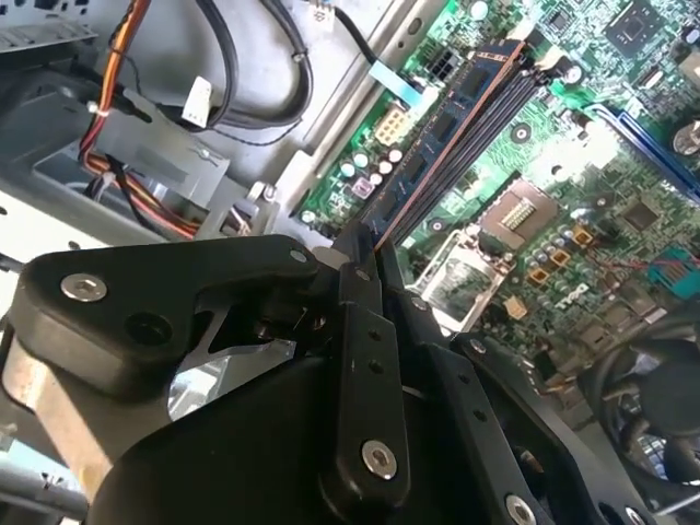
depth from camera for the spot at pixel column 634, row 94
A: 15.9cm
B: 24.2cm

B

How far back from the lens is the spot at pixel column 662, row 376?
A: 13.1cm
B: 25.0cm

B

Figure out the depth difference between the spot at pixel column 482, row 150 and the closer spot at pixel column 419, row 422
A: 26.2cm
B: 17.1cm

B

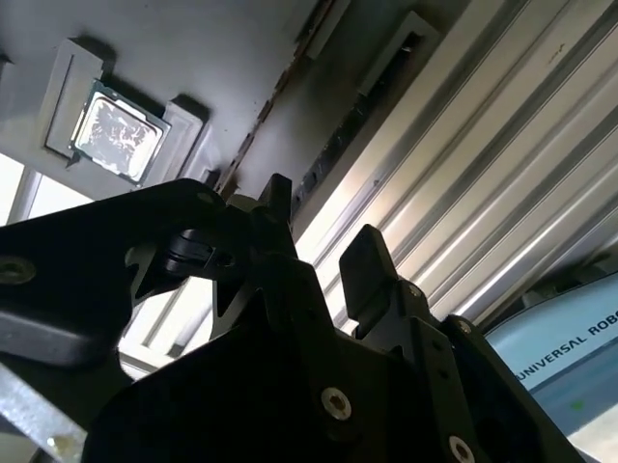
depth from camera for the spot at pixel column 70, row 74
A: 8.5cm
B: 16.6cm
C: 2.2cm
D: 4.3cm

B

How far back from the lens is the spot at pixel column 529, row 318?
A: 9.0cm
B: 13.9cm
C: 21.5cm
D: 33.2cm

C

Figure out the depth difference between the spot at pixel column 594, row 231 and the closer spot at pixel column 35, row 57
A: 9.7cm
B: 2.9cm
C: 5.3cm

C

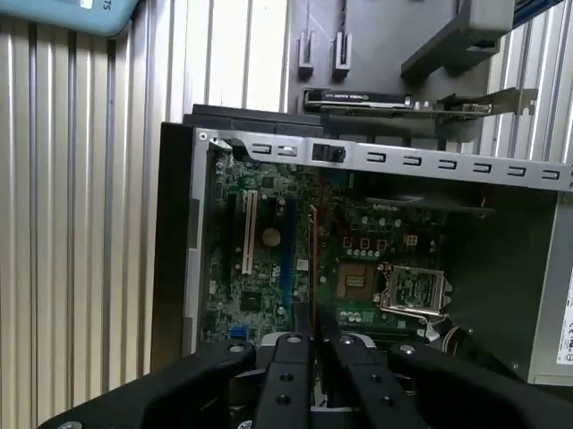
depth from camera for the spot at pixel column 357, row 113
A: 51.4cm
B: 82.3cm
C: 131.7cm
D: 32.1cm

D

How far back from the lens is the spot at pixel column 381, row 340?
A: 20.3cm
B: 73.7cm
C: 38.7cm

C

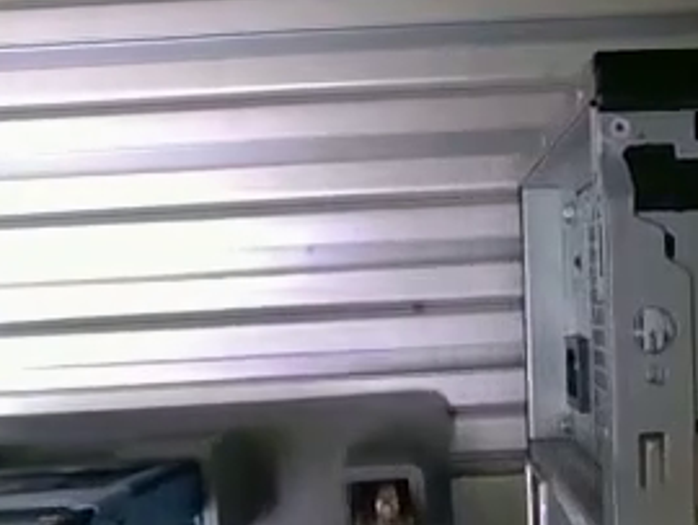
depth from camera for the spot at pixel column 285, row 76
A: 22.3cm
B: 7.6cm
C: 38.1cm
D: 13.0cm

C

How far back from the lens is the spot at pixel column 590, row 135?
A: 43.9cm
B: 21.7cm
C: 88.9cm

B

